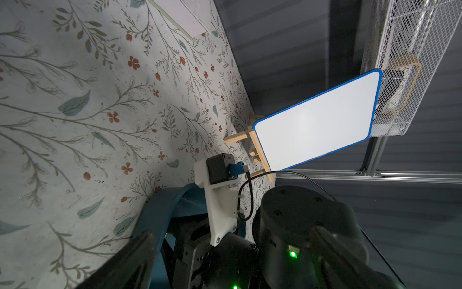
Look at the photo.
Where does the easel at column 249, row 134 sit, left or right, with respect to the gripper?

right

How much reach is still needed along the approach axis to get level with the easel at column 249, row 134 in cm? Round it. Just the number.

30

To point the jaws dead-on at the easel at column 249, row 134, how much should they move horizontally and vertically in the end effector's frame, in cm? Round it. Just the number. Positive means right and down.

[5, 7]

